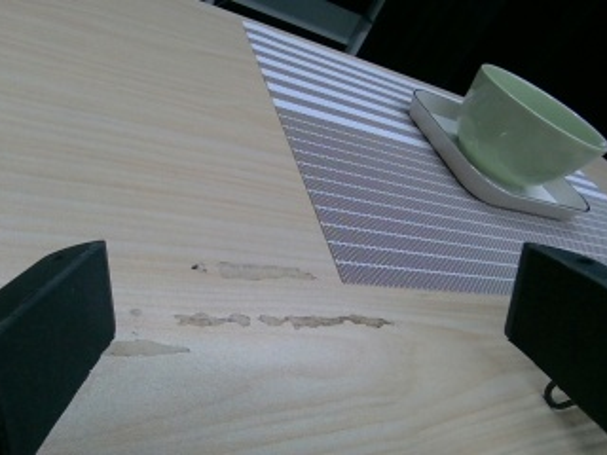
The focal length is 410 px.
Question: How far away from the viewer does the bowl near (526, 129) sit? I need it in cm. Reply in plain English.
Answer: The estimated depth of the bowl near (526, 129) from the camera is 32.0 cm.

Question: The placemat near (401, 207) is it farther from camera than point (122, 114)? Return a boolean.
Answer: True

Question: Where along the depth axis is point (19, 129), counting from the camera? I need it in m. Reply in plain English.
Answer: Point (19, 129) has a depth from the camera of 0.172 m.

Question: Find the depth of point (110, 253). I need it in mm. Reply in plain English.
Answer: In camera coordinates, point (110, 253) has a depth of 151 mm.

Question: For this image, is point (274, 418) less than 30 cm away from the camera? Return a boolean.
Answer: True

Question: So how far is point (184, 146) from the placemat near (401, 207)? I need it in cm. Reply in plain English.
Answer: As the crow flies, point (184, 146) to the placemat near (401, 207) is 14.1 cm.

